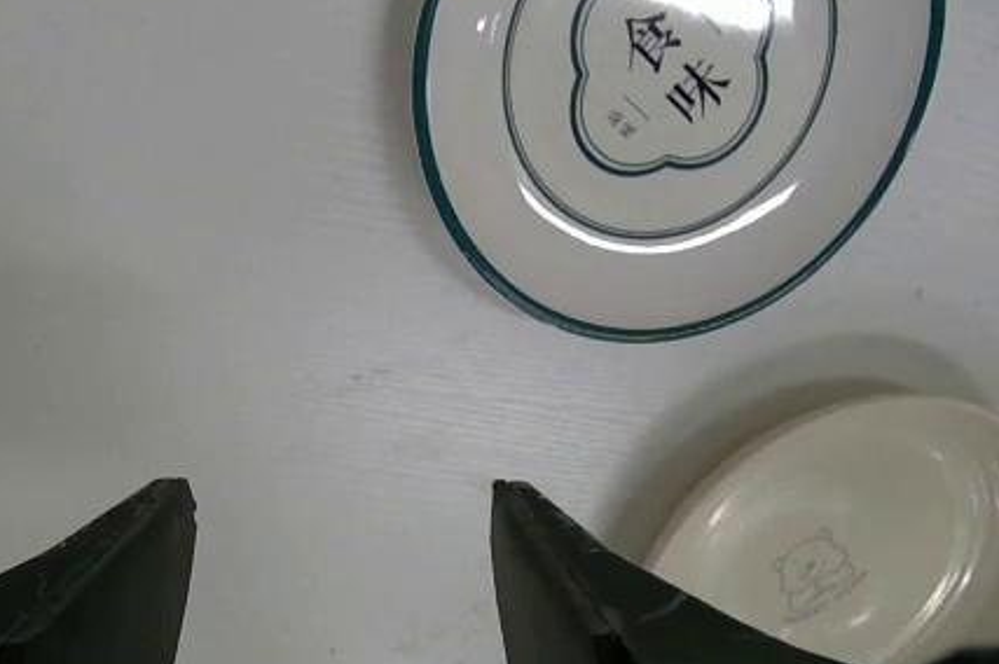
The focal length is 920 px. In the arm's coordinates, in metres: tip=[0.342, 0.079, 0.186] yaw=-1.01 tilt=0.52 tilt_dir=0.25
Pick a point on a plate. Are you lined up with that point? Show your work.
Plate: pixel (679, 36)
Spot straight below the gripper: (263, 254)
Error right in the image ≈ 0.136 m
Error up in the image ≈ 0.067 m
Image right, in the arm's axes = (cos(yaw), sin(yaw)) = (cos(-1.01), sin(-1.01)) = (0.532, -0.847)
Image up, in the arm's axes = (-sin(yaw), cos(yaw)) = (0.847, 0.532)
Move = error right * image right + error up * image up = 0.136 * (0.532, -0.847) + 0.067 * (0.847, 0.532) = (0.129, -0.080) m
New position = tip + move = (0.342, 0.079) + (0.129, -0.080) = (0.471, -0.001) m
Distance to move = sqrt(0.129^2 + (-0.080)^2) = 0.152 m
Lined up (within 0.02 m)? 0.152 >= 0.02, so no
